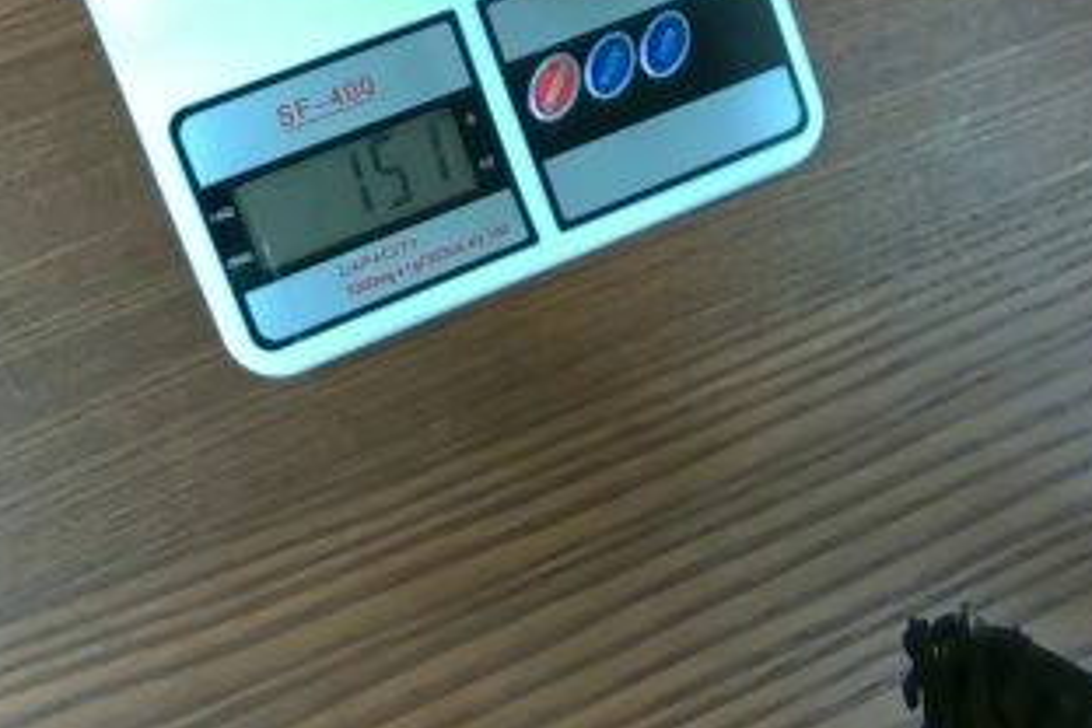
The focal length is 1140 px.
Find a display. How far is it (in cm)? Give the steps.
Position in the image: (390, 176)
Edge pixels: (250, 231), (464, 143)
Size in the image = sqrt((464 - 250)^2 + (231 - 143)^2) = 231 px
Real size: about 5.1 cm
Depth = focal length * real size / size in the image = 1140 * 5.1 / 231 = 25.2 cm
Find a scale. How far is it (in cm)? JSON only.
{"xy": [442, 92], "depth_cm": 25.3}
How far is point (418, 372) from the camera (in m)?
0.269
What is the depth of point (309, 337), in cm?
24.9
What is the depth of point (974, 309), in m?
0.292
